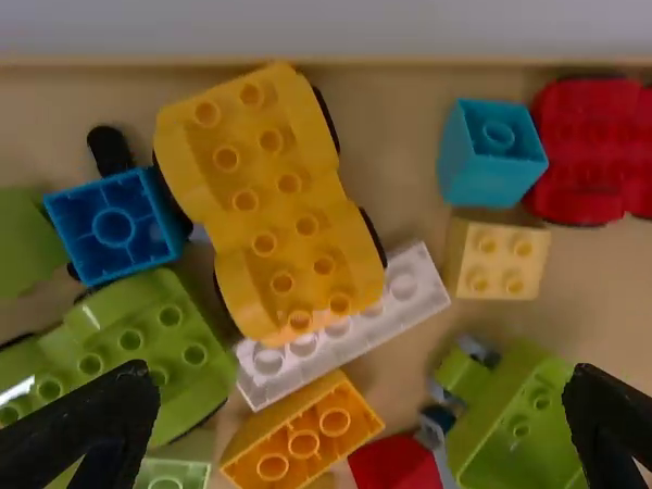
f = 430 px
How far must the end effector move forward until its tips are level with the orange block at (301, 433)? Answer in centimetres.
5.3 centimetres.

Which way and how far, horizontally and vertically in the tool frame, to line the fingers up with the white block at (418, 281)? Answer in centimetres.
Right: 2.6 centimetres, down: 2.7 centimetres.

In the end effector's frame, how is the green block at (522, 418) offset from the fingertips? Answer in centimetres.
Right: 7.8 centimetres, down: 9.5 centimetres, forward: 7.1 centimetres.

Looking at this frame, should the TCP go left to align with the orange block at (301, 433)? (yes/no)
Yes.

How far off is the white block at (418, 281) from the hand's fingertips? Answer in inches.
3.6 inches.

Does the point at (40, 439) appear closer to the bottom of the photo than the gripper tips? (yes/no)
Yes.

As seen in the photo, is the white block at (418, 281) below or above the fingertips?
Above.

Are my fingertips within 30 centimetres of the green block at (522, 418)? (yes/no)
Yes.

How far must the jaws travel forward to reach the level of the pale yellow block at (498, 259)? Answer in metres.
0.088 metres.

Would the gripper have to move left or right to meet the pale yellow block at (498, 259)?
Right.

